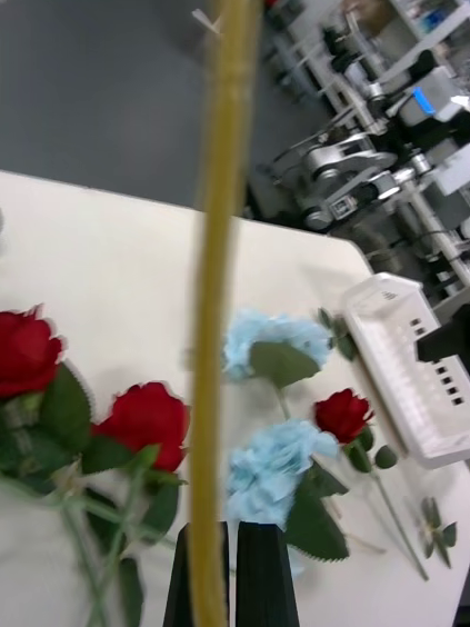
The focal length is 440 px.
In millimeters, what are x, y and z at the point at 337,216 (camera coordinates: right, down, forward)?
(496, -472, 2119)

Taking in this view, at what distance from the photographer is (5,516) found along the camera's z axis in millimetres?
301

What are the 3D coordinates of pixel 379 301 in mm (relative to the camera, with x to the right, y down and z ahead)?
(324, -26, 977)

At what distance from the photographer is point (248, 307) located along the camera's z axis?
0.668 meters

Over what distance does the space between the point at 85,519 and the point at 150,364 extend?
6.79 inches

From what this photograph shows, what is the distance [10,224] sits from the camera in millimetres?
428

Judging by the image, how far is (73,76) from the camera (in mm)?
2119

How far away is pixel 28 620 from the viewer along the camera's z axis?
0.918 ft

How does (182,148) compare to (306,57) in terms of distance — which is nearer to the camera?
(182,148)

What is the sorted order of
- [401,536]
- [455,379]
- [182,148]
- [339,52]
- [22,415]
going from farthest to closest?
1. [182,148]
2. [339,52]
3. [455,379]
4. [401,536]
5. [22,415]

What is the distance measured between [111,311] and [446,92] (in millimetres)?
2121

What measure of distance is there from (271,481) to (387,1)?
6.613 meters

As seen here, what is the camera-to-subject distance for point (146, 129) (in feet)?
7.762

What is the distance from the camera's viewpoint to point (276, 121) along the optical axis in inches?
157.98

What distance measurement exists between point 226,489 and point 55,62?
227.7cm

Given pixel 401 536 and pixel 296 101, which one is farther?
pixel 296 101

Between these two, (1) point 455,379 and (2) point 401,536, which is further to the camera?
(1) point 455,379

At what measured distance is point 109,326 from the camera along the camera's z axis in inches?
17.86

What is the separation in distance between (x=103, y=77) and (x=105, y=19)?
641 mm

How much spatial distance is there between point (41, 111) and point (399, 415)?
1836 mm

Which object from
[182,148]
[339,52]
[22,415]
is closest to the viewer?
[22,415]

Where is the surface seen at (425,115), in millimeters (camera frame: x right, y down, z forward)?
(892, -933, 2038)

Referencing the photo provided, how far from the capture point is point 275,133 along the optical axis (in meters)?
3.803
